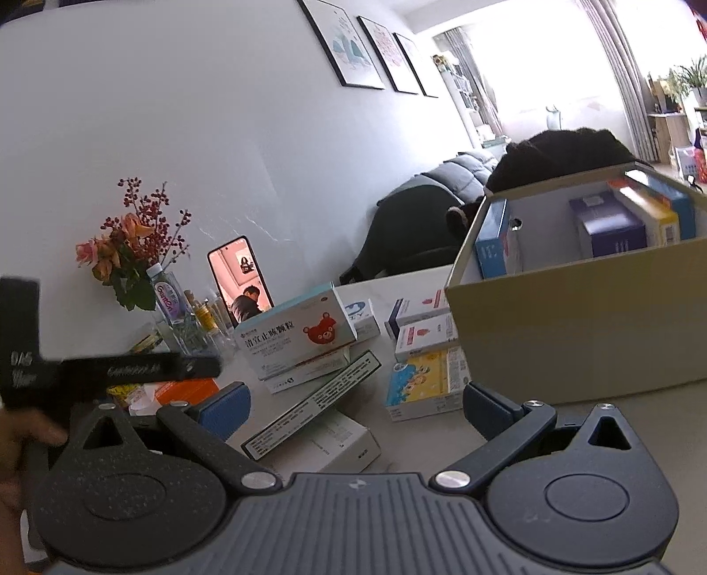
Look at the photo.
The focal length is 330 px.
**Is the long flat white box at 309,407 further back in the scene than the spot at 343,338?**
Nope

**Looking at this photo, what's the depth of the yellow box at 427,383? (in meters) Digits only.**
0.284

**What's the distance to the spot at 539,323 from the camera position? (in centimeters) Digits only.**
18.9

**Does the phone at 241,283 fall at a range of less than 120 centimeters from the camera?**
Yep

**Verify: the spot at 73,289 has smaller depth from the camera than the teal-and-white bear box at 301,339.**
Nope

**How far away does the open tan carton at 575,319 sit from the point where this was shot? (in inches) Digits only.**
6.9

